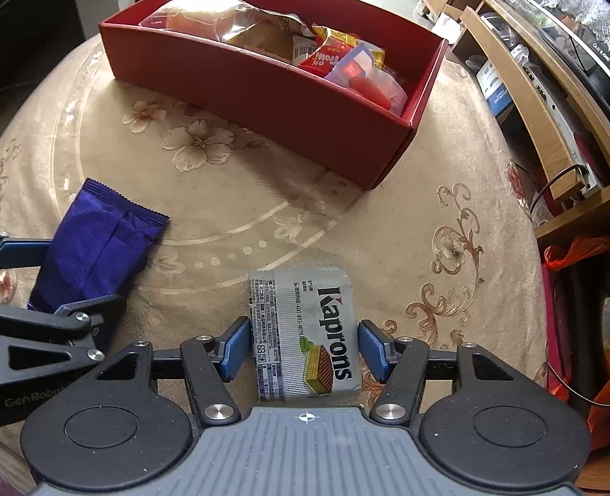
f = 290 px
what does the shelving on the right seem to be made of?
it looks like it's made of light wood.
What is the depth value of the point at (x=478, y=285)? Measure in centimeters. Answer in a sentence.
By my estimate, the point at (x=478, y=285) is 18.7 cm from the camera.
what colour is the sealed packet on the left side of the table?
dark blue-purple
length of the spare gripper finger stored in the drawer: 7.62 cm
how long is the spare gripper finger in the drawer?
7.62 cm
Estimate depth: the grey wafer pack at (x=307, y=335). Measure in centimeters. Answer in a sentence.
The distance from the camera to the grey wafer pack at (x=307, y=335) comes out to 12.7 cm.
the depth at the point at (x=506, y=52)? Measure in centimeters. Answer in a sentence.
Along the camera's viewing axis, the point at (x=506, y=52) is 37.7 cm out.
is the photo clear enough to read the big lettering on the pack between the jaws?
yes, the pack is in good focus and the big lettering is easy to read.
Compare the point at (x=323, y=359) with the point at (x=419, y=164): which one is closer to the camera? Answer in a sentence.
In the comparison between the point at (x=323, y=359) and the point at (x=419, y=164), the closer to the camera is the point at (x=323, y=359).
